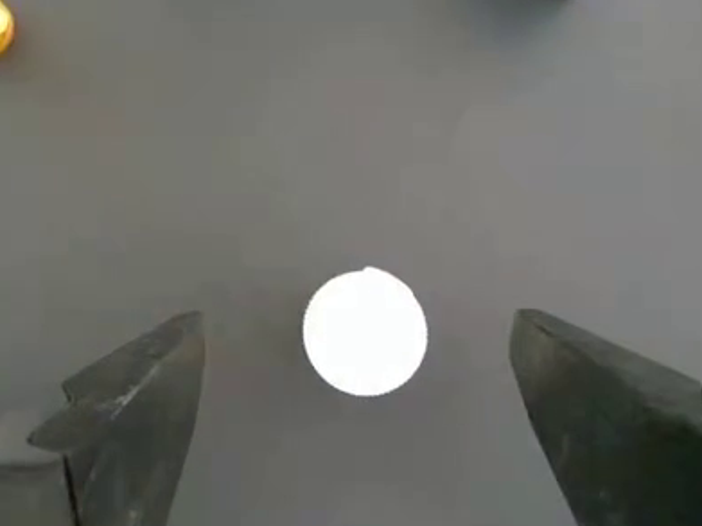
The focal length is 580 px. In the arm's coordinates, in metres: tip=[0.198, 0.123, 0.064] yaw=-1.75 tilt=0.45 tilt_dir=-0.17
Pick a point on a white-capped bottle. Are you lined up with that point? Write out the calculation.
White-capped bottle: at (365, 333)
Going straight down, the gripper lands at: (349, 324)
Error right in the picture ≈ 0.003 m
Error up in the picture ≈ -0.001 m
Picture right, in the arm's axes = (cos(yaw), sin(yaw)) = (cos(-1.75), sin(-1.75)) = (-0.178, -0.984)
Picture up, in the arm's axes = (-sin(yaw), cos(yaw)) = (0.984, -0.178)
Move = error right · picture right + error up · picture up = 0.003 · (-0.178, -0.984) + (-0.001) · (0.984, -0.178) = (-0.002, -0.003) m
New position = tip + move = (0.198, 0.123) + (-0.002, -0.003) = (0.196, 0.120) m
Length of the move = √((-0.002)² + (-0.003)²) = 0.004 m
Lined up (within 0.02 m)? 0.004 < 0.02, so yes
